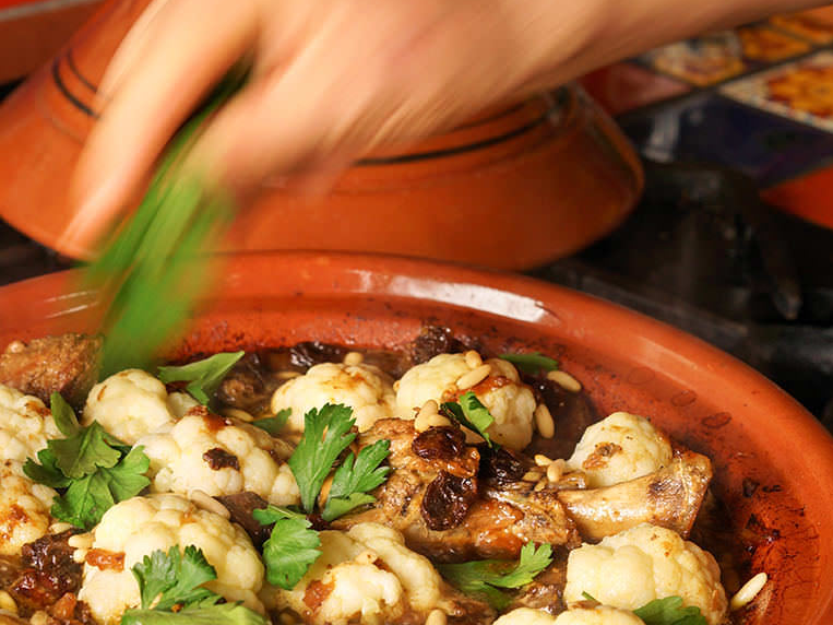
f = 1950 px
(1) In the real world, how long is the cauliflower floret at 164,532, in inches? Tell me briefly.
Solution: About 1.7 in, I think.
